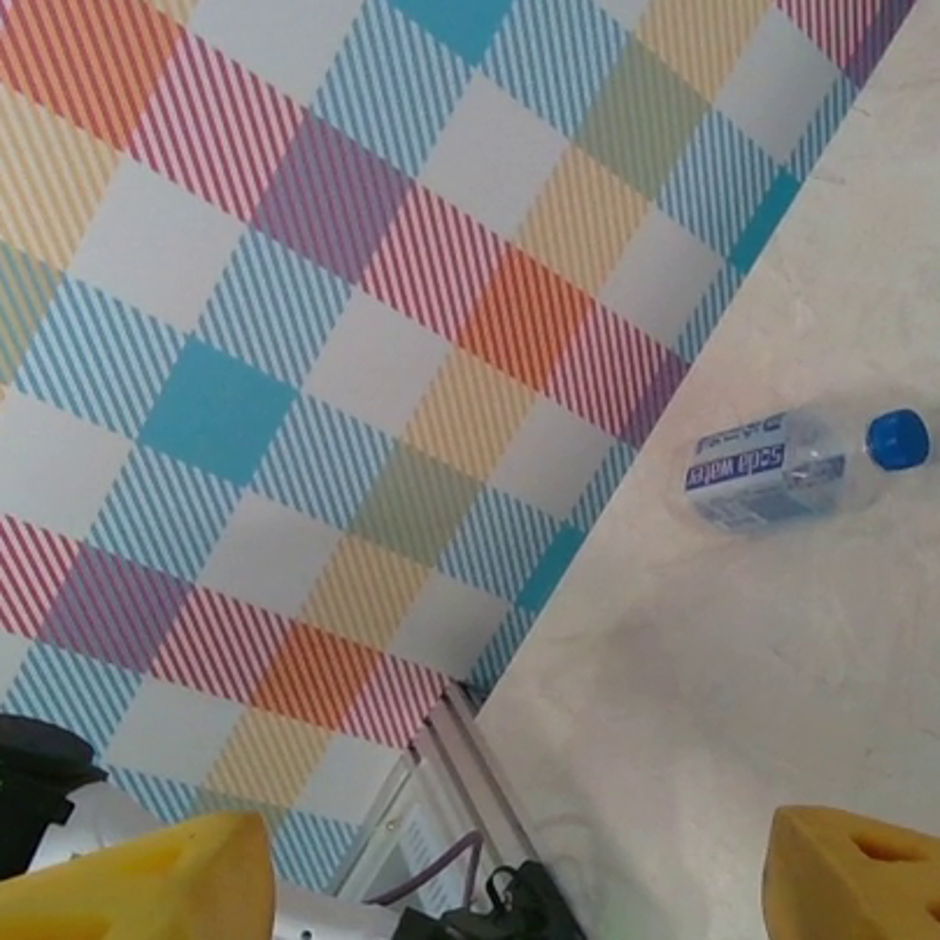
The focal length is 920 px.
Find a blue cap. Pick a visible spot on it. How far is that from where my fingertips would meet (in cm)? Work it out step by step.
Where the fingertips would meet: at (515, 859), depth ≈ 9.3 cm
Blue cap: at (896, 440), depth ≈ 48.7 cm
Forward = object depth − fingertip depth = 48.7 − 9.3 = 39.4 cm
Right of the fingertips ≈ 21.0 cm
Down from the fingertips ≈ -7.5 cm
Straight-line distance = √(forward² + right² + down²) = √(39.4² + 21.0² + (-7.5)²) = 45.3 cm
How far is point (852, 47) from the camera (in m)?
0.739
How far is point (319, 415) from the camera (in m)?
0.695
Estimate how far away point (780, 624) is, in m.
0.552
